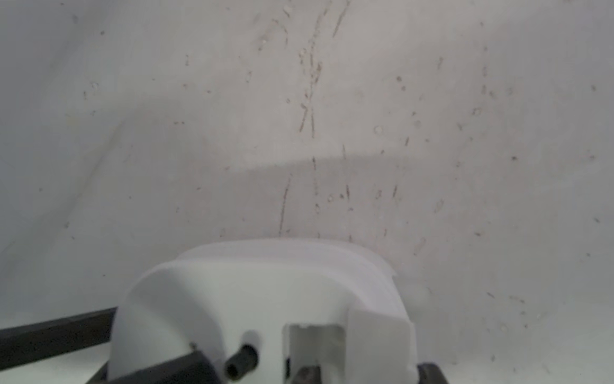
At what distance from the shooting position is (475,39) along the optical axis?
0.113 meters

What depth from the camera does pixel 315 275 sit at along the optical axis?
0.095 m

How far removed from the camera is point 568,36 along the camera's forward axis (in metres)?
0.102

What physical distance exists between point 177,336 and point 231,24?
10.9cm

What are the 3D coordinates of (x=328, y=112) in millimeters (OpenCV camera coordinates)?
(9, -28, 133)

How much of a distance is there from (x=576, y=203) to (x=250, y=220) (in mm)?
116

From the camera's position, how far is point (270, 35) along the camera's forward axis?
0.468 feet

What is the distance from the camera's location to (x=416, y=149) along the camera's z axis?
0.121 m

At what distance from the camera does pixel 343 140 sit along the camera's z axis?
5.16 inches

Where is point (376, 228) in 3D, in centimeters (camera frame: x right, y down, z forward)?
(2.6, 1.2, 12.7)

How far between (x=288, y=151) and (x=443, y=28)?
2.77 inches

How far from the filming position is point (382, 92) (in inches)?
4.94

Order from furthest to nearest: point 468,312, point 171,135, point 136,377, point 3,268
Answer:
point 3,268
point 171,135
point 468,312
point 136,377

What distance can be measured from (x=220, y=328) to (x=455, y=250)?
77 millimetres

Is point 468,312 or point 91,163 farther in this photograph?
point 91,163

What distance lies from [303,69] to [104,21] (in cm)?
9.8

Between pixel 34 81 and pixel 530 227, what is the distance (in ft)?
0.731

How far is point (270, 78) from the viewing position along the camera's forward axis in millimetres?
142

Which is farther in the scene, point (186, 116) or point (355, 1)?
point (186, 116)

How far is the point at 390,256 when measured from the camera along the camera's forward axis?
0.408 ft

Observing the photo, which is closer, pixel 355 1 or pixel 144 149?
pixel 355 1

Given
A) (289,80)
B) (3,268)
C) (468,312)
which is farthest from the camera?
(3,268)

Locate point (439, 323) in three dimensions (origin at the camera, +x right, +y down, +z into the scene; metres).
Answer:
(0.046, 0.043, 0.118)
